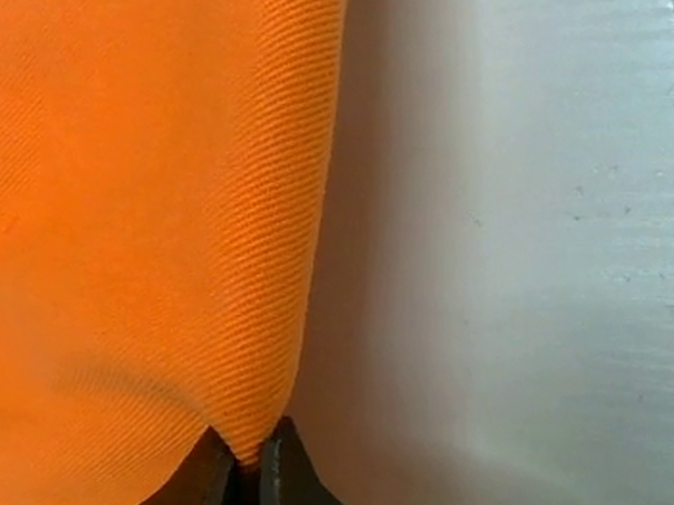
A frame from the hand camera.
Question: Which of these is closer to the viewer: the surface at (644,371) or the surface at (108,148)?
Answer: the surface at (644,371)

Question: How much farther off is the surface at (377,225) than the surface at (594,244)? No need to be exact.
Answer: 3 cm

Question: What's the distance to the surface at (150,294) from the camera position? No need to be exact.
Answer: 17 cm

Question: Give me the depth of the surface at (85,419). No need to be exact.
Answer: 19 cm

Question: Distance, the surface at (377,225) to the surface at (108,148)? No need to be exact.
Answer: 7 cm

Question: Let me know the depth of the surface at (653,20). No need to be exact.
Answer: 15 cm

